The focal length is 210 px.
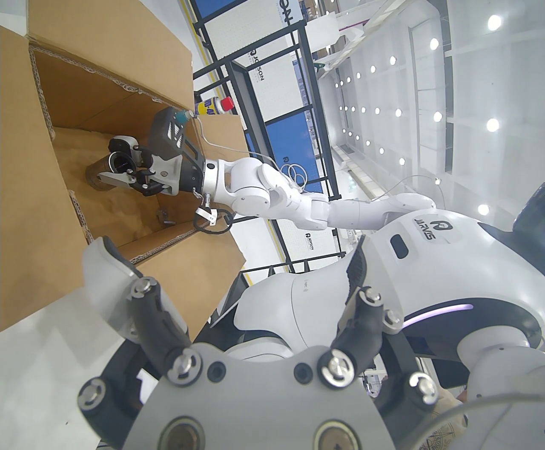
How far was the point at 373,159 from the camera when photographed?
5639 mm

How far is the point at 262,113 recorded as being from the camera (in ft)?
9.563

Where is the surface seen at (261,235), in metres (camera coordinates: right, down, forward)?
(0.012, 0.113, 3.100)

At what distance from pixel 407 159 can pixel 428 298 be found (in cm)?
541.6

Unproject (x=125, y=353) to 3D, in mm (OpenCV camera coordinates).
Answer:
(-53, 49, 77)

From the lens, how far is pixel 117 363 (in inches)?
2.88

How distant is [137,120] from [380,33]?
19.874ft

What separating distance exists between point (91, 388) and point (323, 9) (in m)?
5.620

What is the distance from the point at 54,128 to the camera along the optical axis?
0.970 ft

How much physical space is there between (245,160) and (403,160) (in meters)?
5.571

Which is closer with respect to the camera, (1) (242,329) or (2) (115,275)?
(2) (115,275)

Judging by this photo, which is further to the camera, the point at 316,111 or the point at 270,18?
the point at 270,18

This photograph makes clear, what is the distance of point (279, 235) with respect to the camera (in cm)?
366.0

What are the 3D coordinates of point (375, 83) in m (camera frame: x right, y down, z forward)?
(2.778, -3.489, 4.695)

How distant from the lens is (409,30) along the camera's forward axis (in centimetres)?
337.5

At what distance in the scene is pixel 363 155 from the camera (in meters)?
5.921

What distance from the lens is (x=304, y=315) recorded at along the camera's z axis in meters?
0.473

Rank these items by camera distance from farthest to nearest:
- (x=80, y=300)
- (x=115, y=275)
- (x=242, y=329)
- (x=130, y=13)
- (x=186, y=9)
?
(x=186, y=9), (x=242, y=329), (x=80, y=300), (x=130, y=13), (x=115, y=275)

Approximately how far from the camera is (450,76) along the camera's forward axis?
119.09 inches

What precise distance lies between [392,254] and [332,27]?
5.180 metres

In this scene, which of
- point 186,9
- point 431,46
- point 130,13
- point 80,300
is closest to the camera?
point 130,13

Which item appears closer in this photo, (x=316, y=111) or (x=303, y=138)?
(x=316, y=111)

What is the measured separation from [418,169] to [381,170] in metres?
1.107
